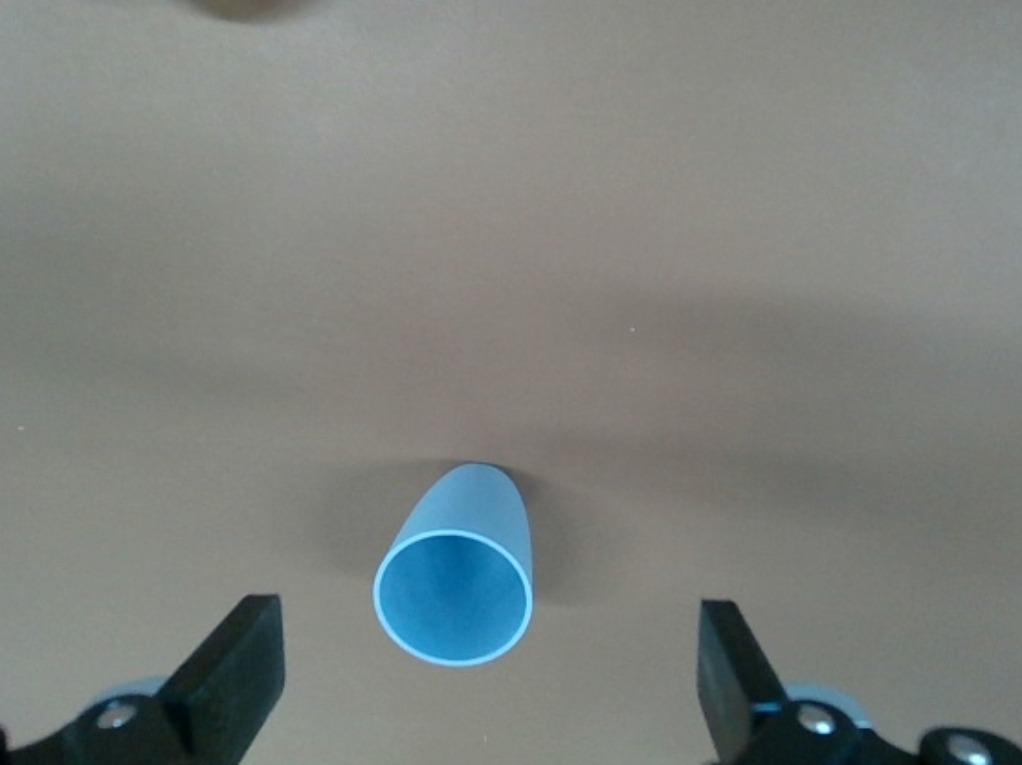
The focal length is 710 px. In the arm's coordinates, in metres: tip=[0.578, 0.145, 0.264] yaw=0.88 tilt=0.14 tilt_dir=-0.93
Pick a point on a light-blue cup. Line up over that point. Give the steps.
Light-blue cup: at (452, 589)
Where the gripper would land: (535, 349)
Error right in the image ≈ -0.048 m
Error up in the image ≈ -0.128 m
Image right, in the arm's axes = (cos(yaw), sin(yaw)) = (cos(0.88), sin(0.88)) = (0.637, 0.771)
Image up, in the arm's axes = (-sin(yaw), cos(yaw)) = (-0.771, 0.637)
Move = error right * image right + error up * image up = -0.048 * (0.637, 0.771) + (-0.128) * (-0.771, 0.637) = (0.068, -0.119) m
Target = tip + move = (0.578, 0.145) + (0.068, -0.119) = (0.646, 0.026) m
Distance to move = sqrt(0.068^2 + (-0.119)^2) = 0.137 m
Lined up already (within 0.02 m)? 0.137 >= 0.02, so no
